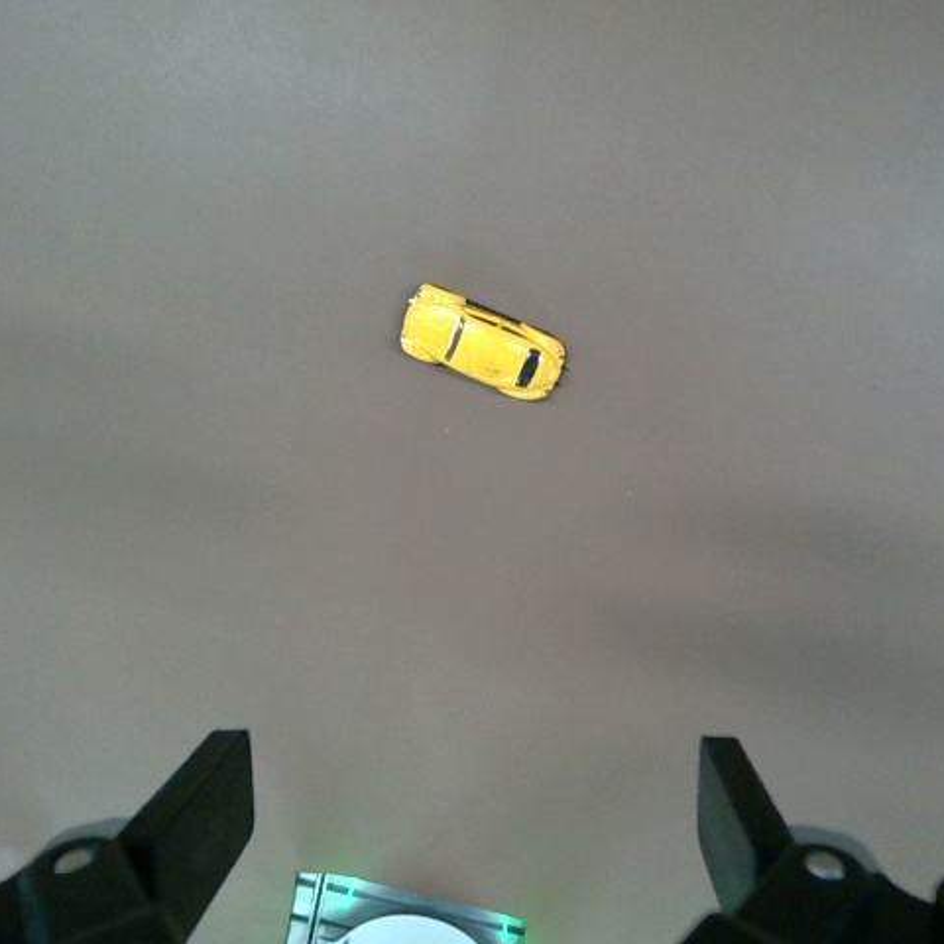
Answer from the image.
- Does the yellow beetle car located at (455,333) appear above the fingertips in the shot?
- Yes.
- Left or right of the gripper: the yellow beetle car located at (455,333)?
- Left.
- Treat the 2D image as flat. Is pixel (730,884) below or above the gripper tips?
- Below.
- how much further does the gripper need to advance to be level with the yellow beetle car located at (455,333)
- Approximately 33.2 cm.
